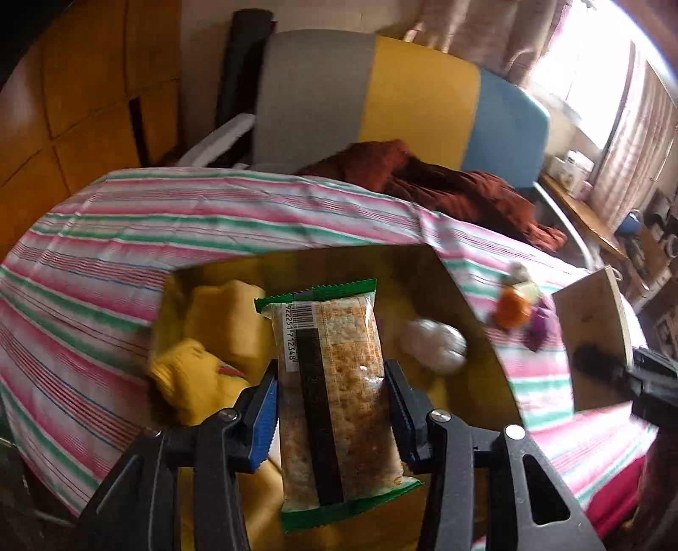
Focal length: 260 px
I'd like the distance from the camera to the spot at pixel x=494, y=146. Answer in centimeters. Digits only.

71

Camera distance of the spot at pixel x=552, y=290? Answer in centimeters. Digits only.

35

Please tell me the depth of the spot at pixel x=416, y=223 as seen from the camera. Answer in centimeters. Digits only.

38

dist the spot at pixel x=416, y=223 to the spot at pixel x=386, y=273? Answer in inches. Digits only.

6

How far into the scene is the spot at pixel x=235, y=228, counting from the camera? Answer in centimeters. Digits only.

33

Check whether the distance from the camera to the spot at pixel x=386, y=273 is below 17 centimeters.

No.

